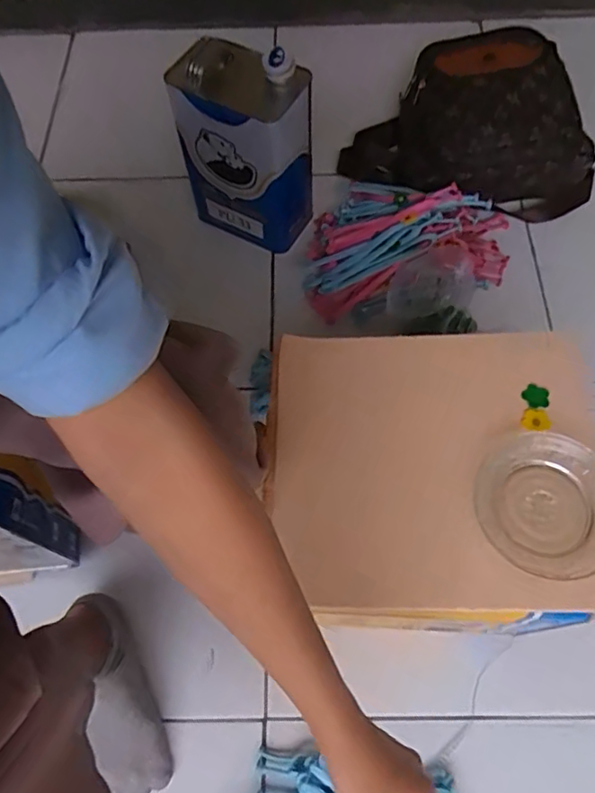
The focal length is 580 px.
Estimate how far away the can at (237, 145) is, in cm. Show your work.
Edge pixels: (237, 43), (238, 237)
Actual size ≈ 27.5 cm
Size in the image = sqrt((238 - 237)^2 + (237 - 43)^2) = 194 px
Distance from the camera = focal length * actual size / size in the image = 580 * 27.5 / 194 = 82.2 cm
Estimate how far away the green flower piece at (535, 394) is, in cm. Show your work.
Edge pixels: (520, 395), (549, 395)
Actual size ≈ 2.5 cm
Size in the image = 549 - 520 = 29 px
Distance from the camera = focal length * actual size / size in the image = 580 * 2.5 / 29 = 50.0 cm
